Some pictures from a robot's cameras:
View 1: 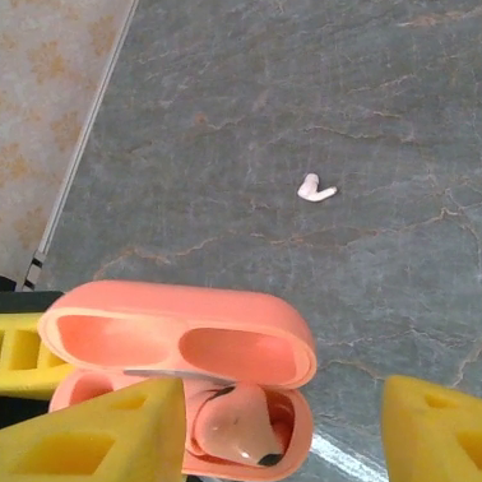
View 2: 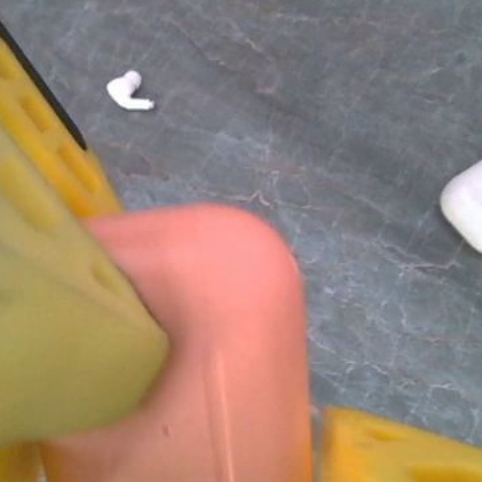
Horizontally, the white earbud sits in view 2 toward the left.
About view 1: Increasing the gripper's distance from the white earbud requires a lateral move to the left.
